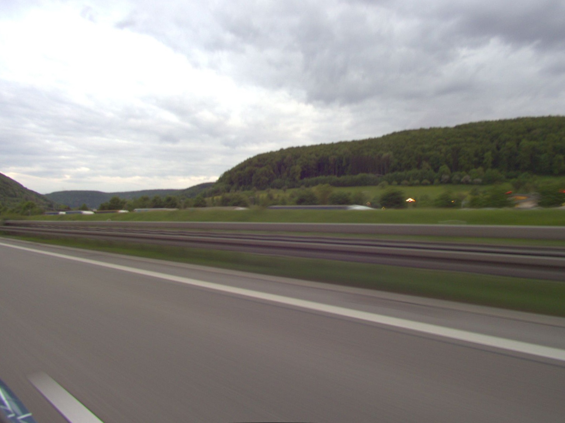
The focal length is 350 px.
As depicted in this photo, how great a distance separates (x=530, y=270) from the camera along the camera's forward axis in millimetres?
5130

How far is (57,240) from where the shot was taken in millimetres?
18833

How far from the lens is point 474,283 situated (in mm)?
5994

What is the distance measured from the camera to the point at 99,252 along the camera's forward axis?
13.8 m

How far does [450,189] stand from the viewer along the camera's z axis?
2817 inches

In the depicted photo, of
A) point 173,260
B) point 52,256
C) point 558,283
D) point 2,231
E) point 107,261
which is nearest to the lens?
point 558,283

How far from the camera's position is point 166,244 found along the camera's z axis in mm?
11126

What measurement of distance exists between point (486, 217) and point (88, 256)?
24778mm

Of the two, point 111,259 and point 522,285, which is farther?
point 111,259

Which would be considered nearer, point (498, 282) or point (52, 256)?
point (498, 282)

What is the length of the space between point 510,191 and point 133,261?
227 ft

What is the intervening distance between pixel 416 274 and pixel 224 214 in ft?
125

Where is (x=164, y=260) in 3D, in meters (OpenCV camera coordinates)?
(-3.73, 1.51, 11.06)

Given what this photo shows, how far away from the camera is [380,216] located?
3004 cm

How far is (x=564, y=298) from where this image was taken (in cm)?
517

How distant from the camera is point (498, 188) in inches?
2617

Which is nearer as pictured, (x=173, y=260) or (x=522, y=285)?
(x=522, y=285)

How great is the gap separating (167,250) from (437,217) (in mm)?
21500

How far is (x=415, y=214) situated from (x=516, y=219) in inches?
266

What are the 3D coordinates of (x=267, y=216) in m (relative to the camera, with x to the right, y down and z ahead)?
(-1.67, 0.57, 38.30)

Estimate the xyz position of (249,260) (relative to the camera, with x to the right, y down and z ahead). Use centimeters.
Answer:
(-93, 132, 978)

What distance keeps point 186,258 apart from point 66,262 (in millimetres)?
4110

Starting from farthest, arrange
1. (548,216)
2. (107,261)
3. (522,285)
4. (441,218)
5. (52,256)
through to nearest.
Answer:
(441,218) > (548,216) > (52,256) > (107,261) > (522,285)
